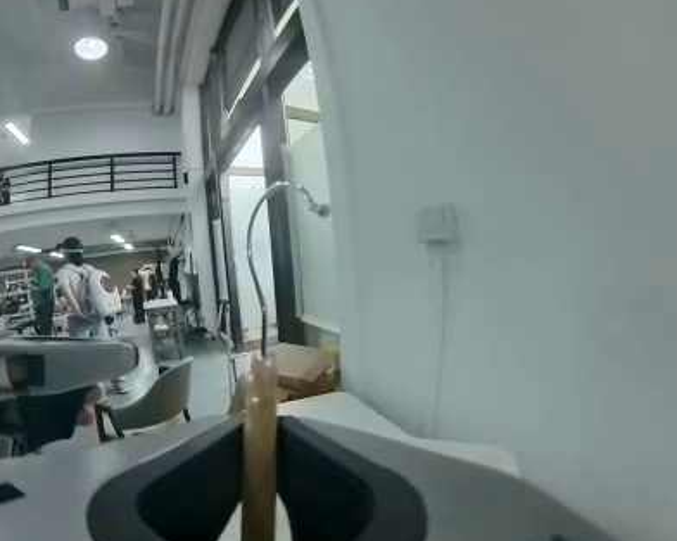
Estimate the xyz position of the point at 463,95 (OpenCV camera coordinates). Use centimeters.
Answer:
(28.7, -37.1, 50.8)

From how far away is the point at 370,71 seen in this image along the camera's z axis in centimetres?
69.3

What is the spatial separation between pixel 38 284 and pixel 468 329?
403.7cm

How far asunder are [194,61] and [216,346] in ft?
15.530

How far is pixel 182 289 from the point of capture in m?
3.664

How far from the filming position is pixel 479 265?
540 millimetres

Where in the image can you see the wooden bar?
(256, 534)

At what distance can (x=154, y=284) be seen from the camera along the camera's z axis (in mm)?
3809

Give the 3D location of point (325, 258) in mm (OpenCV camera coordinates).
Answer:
(-77, -75, 1606)

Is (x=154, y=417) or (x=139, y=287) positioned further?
(x=139, y=287)

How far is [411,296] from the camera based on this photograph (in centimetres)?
68.6

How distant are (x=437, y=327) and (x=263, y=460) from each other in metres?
0.609

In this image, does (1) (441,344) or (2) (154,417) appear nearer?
(1) (441,344)

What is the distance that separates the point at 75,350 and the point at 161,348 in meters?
3.761

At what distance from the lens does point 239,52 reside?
2573mm

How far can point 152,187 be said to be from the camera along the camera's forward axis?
154.25 inches

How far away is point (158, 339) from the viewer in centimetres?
302.8

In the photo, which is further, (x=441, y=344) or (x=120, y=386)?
(x=120, y=386)
